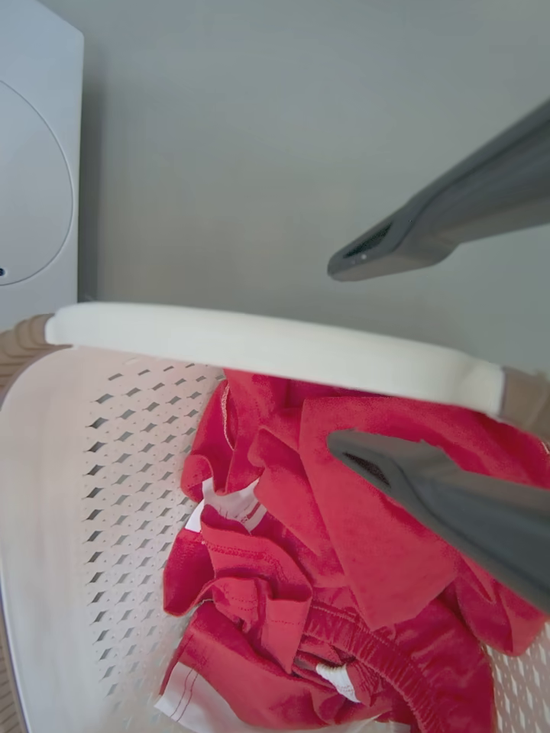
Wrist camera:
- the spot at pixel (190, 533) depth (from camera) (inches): 9
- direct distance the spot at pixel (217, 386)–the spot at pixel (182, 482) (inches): 2
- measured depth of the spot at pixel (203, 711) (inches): 9
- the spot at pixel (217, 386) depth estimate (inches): 8
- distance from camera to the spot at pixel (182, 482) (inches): 8
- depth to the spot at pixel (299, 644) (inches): 8
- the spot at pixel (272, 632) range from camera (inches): 8
